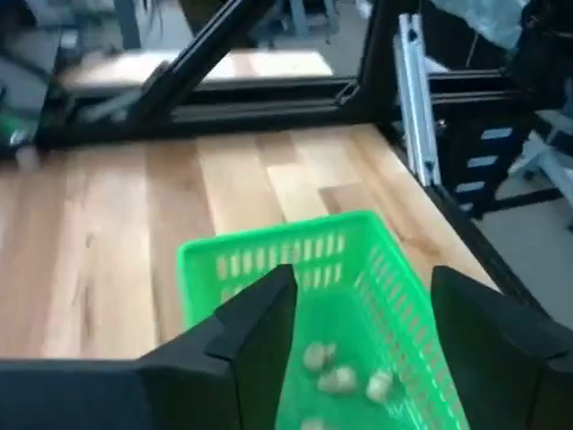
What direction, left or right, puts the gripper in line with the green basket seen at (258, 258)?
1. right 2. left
2
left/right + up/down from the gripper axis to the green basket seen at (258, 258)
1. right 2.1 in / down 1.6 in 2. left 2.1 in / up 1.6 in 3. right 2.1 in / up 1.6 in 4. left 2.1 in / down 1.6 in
4
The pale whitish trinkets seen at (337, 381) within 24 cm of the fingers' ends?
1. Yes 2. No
1
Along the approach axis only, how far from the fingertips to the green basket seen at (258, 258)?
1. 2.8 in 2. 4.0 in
2
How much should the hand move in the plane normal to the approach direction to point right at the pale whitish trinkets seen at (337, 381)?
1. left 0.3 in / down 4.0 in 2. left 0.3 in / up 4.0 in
1
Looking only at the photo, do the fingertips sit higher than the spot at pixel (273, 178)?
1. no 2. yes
1
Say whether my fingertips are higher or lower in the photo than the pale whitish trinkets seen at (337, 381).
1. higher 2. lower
1
